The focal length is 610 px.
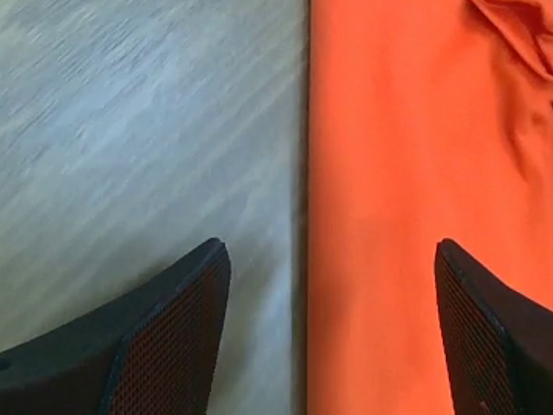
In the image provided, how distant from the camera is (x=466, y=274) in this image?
0.372 feet

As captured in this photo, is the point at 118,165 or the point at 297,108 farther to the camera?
the point at 297,108

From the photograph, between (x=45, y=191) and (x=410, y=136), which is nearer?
(x=45, y=191)

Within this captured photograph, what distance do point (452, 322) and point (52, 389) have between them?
0.081 metres

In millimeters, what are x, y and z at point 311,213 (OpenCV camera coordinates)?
(11, 2, 184)

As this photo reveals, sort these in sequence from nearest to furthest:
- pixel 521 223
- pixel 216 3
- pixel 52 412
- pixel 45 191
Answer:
1. pixel 52 412
2. pixel 45 191
3. pixel 216 3
4. pixel 521 223

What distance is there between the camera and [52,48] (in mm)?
160

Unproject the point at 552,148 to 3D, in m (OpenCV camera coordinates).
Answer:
(0.105, -0.022, 0.220)

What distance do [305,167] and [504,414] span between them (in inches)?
4.59

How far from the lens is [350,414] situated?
0.603ft

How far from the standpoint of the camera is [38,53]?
159 millimetres

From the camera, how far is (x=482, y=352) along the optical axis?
9.4cm

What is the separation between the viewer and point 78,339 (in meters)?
0.090

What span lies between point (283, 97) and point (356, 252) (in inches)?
2.07

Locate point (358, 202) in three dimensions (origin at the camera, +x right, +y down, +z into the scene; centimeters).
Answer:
(2.6, -0.1, 18.7)

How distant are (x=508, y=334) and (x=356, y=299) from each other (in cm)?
10.3

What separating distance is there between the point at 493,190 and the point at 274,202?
8.0 centimetres

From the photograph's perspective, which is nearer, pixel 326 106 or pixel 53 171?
pixel 53 171

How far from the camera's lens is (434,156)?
19.7 centimetres

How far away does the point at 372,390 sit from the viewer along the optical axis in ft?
0.614

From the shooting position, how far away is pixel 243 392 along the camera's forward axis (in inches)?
6.89

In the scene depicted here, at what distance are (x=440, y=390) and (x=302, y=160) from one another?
88 millimetres

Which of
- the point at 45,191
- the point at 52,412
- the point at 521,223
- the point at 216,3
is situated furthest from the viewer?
the point at 521,223
